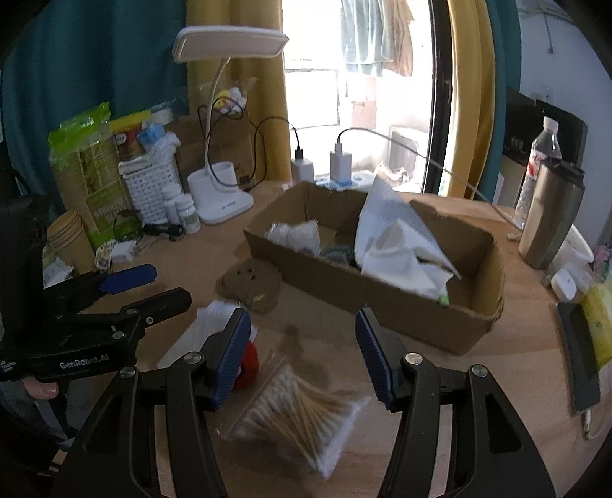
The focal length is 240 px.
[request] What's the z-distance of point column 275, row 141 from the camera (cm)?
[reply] 52.4cm
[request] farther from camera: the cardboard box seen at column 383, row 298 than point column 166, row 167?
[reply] no
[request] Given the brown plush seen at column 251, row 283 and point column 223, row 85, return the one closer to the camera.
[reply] the brown plush seen at column 251, row 283
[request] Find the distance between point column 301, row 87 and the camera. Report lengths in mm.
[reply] 1678mm
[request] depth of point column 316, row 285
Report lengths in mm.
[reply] 230mm
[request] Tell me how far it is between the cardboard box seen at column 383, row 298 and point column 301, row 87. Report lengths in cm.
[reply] 207.3cm
